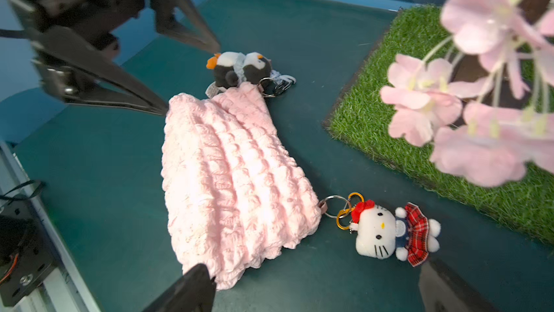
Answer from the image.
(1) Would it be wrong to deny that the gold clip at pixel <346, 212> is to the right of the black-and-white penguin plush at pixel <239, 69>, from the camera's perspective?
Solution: Yes
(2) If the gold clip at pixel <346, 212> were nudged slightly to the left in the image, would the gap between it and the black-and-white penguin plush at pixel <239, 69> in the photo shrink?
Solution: Yes
